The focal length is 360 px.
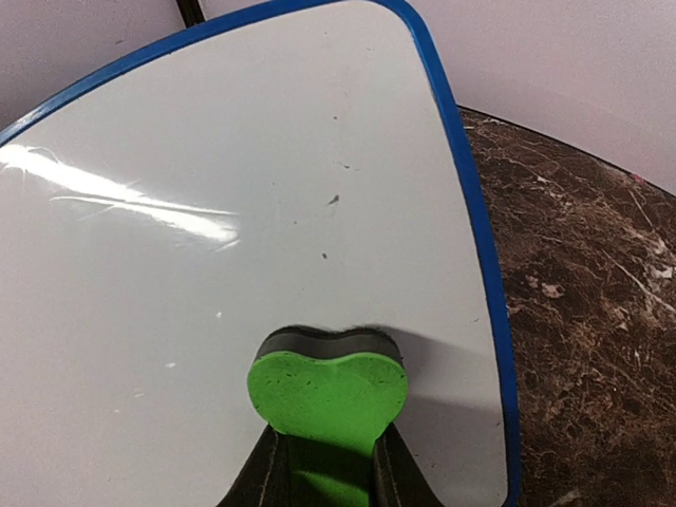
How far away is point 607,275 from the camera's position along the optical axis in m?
0.200

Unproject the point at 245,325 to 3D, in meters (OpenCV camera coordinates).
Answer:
(-0.023, 0.020, 0.097)

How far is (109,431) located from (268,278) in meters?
0.083

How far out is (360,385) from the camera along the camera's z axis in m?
0.079

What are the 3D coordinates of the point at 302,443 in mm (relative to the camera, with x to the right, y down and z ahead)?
(-6, 46, 81)

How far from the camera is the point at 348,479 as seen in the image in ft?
0.217

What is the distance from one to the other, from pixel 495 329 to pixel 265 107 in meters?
0.093

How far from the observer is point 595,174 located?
257mm

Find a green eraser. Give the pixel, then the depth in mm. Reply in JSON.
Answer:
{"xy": [327, 386], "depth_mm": 79}

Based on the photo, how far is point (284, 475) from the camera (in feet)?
0.228

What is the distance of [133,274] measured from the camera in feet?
0.310

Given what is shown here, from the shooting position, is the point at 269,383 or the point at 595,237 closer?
the point at 269,383

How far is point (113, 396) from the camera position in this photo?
0.099m

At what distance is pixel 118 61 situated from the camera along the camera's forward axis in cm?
8.6

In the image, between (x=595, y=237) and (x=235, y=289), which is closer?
(x=235, y=289)

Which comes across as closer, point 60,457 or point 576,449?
point 60,457

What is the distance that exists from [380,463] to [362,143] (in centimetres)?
7.9

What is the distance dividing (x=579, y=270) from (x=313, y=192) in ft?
0.691
